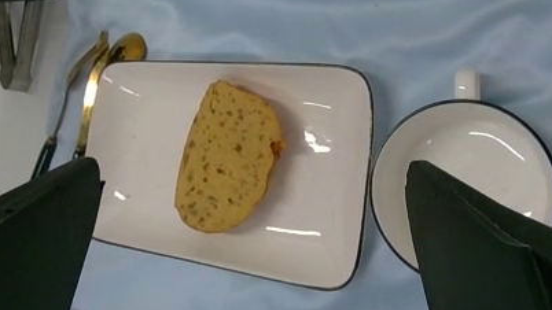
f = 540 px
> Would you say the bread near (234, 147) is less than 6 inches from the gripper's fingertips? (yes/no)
no
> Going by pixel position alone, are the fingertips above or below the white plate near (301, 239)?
above
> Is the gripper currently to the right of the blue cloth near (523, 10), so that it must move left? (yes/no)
no
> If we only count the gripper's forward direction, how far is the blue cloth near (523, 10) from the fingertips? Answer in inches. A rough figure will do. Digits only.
7
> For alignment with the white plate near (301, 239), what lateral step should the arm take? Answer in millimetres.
right by 26
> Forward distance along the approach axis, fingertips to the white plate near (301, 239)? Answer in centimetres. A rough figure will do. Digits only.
9
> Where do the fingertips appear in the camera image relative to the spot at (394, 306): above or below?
above
